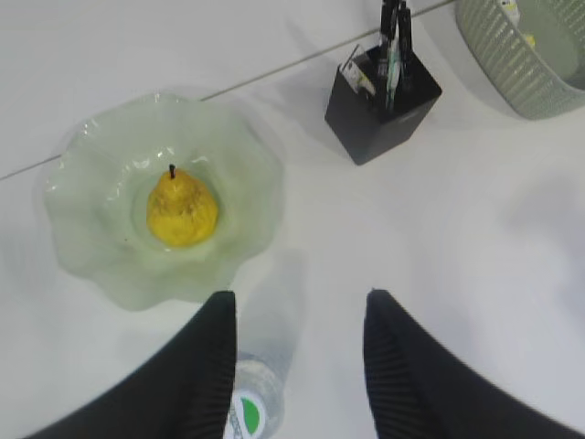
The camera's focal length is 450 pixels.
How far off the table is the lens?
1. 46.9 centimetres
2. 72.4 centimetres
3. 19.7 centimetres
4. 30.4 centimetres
1
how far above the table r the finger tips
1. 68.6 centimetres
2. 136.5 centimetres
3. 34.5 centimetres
3
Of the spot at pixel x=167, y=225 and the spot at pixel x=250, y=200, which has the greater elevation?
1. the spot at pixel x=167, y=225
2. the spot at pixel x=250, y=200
1
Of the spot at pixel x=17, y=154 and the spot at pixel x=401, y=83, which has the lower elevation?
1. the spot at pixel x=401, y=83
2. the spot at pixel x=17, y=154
2
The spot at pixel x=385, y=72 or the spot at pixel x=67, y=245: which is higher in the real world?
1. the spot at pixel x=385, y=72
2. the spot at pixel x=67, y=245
1
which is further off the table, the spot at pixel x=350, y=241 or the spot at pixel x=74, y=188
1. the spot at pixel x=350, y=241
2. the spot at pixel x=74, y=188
2
